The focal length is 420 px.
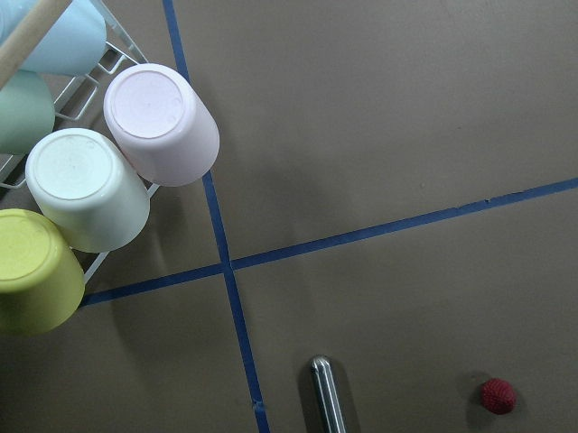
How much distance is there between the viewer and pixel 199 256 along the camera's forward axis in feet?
1.335

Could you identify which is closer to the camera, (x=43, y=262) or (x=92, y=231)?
(x=43, y=262)

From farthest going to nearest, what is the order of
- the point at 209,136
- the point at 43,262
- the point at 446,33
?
1. the point at 446,33
2. the point at 209,136
3. the point at 43,262

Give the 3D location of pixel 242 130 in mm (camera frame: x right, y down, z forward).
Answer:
(-47, -88, 417)

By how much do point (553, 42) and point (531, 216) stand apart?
182 mm

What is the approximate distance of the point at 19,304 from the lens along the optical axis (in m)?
0.265

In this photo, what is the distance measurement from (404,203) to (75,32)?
0.316 metres

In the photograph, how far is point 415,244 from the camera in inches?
16.16

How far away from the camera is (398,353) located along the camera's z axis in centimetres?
40.2

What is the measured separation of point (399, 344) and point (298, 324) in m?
0.099

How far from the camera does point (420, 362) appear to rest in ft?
1.317

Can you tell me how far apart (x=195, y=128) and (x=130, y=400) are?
27.5 cm

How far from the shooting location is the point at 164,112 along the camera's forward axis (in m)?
0.262

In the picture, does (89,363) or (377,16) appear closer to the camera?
(89,363)

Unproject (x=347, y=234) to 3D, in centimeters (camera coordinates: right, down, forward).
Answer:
(5.6, 1.6, 41.0)

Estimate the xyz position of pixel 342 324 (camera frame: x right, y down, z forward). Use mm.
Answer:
(51, 101, 403)

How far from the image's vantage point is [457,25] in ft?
1.408

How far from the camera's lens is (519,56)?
0.427 metres

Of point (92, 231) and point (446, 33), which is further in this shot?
point (446, 33)

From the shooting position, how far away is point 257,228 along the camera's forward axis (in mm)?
410

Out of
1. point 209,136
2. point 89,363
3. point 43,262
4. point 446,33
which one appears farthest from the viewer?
point 446,33

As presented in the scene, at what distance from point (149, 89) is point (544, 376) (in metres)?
0.428

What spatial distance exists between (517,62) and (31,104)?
0.447 m
